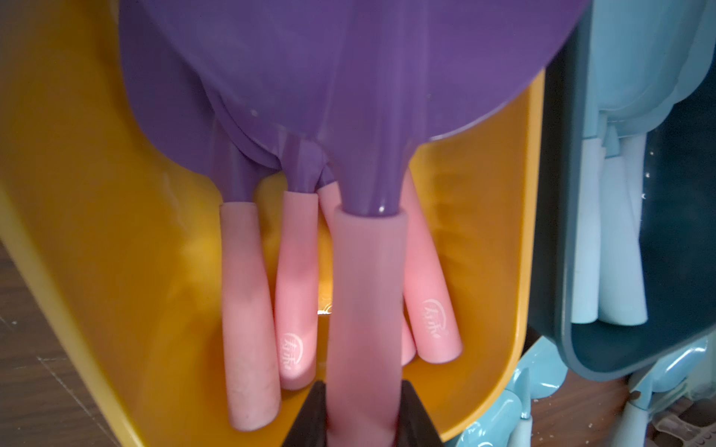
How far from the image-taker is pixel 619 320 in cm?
17.5

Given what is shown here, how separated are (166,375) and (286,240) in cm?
6.9

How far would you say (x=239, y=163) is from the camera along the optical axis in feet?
0.372

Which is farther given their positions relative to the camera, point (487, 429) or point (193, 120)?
point (487, 429)

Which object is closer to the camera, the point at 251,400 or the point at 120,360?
the point at 120,360

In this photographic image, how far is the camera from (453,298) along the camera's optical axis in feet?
0.494

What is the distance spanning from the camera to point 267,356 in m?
0.121

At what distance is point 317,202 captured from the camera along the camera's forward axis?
0.121 metres

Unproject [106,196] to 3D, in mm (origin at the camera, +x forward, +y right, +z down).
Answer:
(89, -89, -13)

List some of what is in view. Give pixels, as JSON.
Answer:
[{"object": "purple shovel", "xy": [364, 295]}]

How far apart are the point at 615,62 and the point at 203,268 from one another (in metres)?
0.251

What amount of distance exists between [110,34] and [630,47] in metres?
0.251

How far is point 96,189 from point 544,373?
1.058 ft

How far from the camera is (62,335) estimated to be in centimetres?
7.2

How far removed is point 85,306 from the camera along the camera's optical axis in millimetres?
75

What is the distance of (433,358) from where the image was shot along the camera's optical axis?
0.133m

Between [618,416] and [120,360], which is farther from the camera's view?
[618,416]

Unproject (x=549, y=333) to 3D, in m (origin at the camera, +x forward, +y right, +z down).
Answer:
(0.156, 0.120, 0.057)
